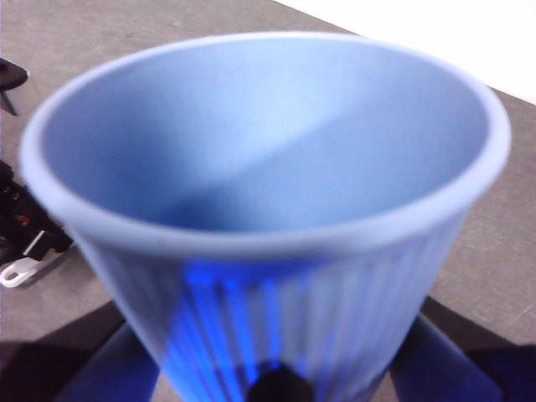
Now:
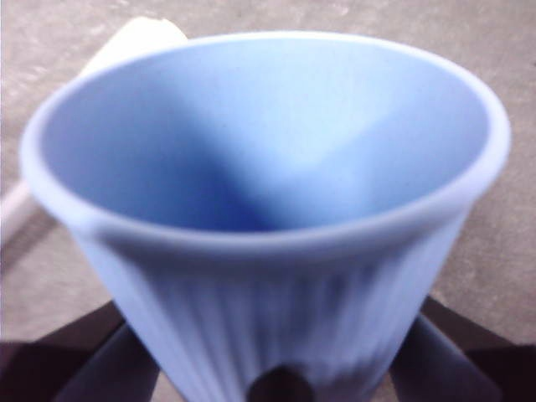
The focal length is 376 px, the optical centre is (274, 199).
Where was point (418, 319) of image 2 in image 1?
on the gripper
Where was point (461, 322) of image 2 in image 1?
on the gripper
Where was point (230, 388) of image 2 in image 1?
moved
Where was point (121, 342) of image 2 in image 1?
on the gripper
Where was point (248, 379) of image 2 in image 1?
moved
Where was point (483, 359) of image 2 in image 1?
on the gripper
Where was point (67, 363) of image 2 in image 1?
on the gripper
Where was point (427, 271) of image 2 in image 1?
on the gripper
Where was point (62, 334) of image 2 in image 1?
on the gripper
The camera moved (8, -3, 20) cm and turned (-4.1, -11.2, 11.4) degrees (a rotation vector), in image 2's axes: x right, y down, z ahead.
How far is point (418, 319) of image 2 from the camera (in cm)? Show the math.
In image 1: it moves with the camera, so can't triangulate
Depth by eye ≈ 8.4 cm
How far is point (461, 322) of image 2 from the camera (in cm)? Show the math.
In image 1: it moves with the camera, so can't triangulate
Depth by eye ≈ 8.0 cm
